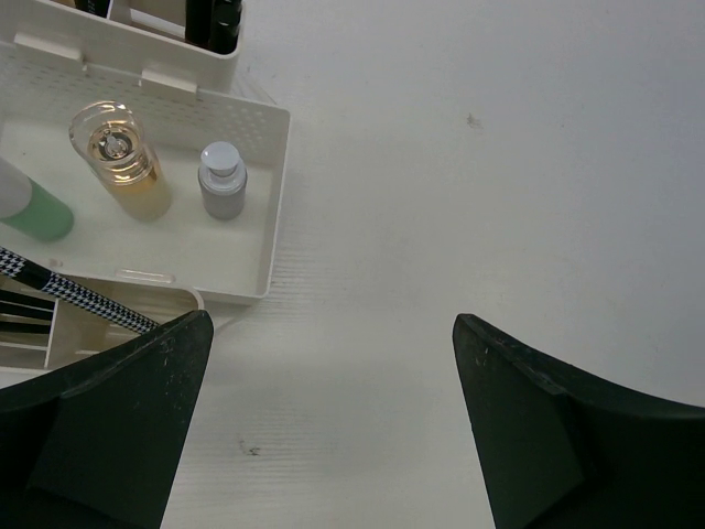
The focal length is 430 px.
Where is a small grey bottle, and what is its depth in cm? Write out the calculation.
Position in the image: (224, 182)
Edge pixels: (198, 180), (247, 180)
Span in pixels = 247 − 198 = 49 px
Real span ≈ 2.9 cm
Depth = focal length × real span / span in pixels = 430 × 2.9 / 49 = 25.4 cm
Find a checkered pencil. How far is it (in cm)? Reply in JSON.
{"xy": [67, 293], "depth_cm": 18.7}
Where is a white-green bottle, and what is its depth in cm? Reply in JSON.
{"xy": [29, 209], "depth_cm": 24.4}
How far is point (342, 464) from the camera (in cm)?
34.3
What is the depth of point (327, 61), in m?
0.384
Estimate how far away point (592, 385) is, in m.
0.084
